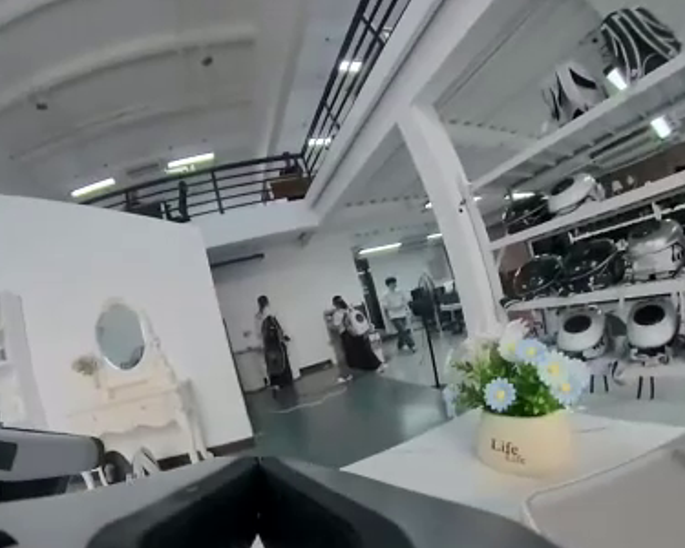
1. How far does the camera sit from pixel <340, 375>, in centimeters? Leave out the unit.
419
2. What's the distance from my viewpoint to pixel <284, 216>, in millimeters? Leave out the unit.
4239
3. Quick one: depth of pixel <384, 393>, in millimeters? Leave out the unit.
2993
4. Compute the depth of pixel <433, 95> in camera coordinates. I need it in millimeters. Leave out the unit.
2065
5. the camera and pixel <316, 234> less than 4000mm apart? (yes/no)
no
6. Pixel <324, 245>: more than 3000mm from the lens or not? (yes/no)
yes
